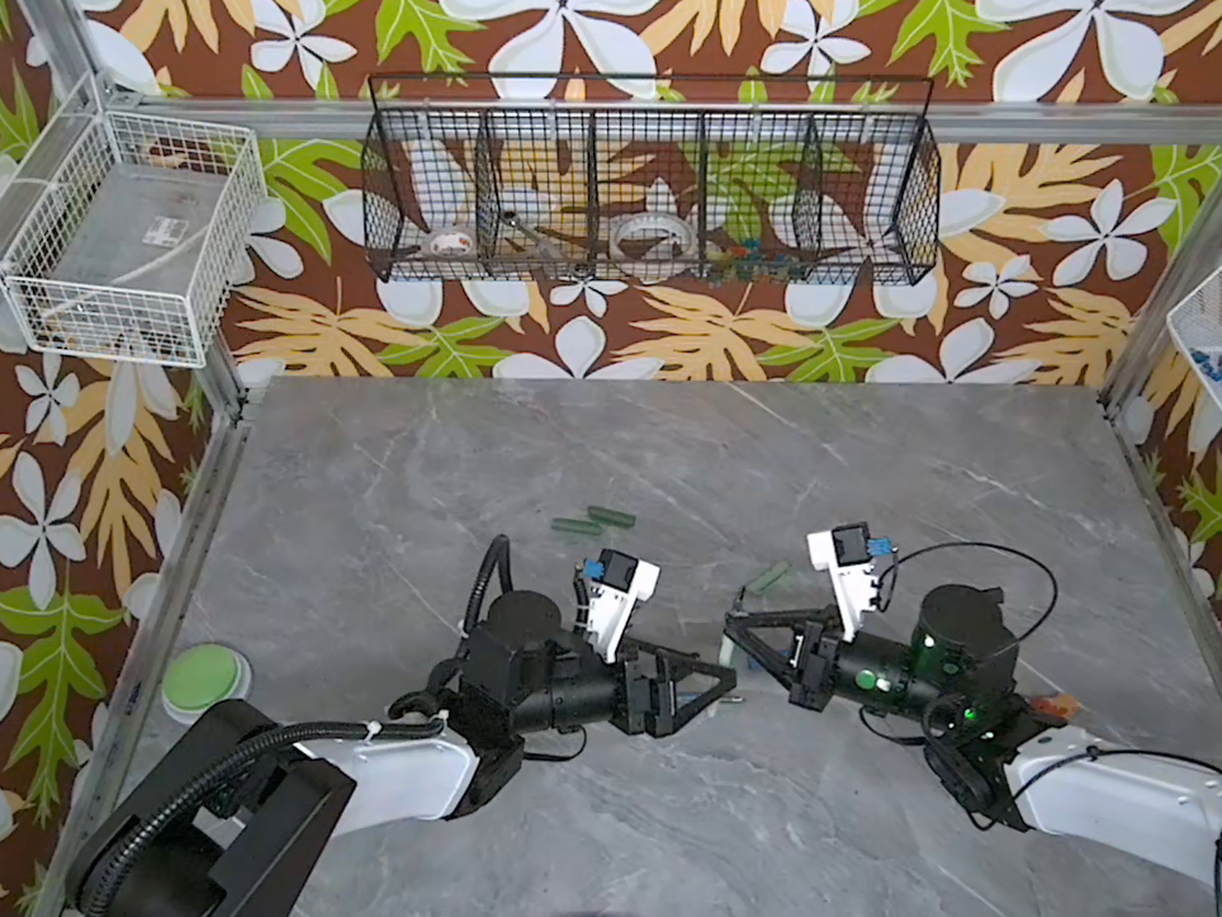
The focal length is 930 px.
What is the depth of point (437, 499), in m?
1.126
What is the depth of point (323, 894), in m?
0.839
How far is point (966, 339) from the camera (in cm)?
119.9
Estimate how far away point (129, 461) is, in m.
1.035
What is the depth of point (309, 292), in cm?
114.2
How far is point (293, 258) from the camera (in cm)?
110.3
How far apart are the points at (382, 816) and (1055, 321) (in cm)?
100.7
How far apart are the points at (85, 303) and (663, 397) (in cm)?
68.0
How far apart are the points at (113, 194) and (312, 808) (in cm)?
73.5
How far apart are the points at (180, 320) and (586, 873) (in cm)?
60.5
